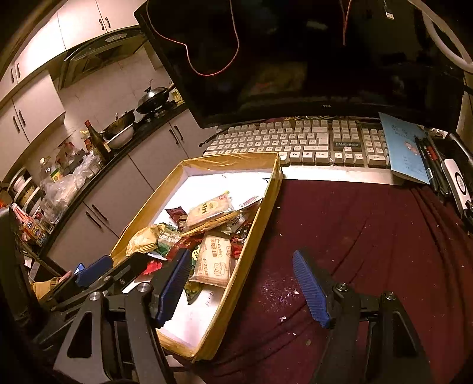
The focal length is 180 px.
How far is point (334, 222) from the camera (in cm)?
21.8
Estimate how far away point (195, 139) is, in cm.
133.3
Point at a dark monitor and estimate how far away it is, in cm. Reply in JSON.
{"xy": [296, 59], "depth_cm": 26.1}
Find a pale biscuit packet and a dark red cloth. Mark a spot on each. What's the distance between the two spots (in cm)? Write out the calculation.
Pale biscuit packet: pixel (214, 260), depth ≈ 19.9 cm
Dark red cloth: pixel (369, 236), depth ≈ 18.4 cm
Offset across the image ≈ 19.3 cm
Depth offset = 19.9 - 18.4 = 1.5 cm
Straight-line distance = √(offset across the image² + depth offset²) = √(19.3² + 1.5²) = 19.4 cm
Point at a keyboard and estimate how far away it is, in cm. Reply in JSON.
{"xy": [296, 143], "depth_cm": 32.6}
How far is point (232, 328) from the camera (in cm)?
16.4
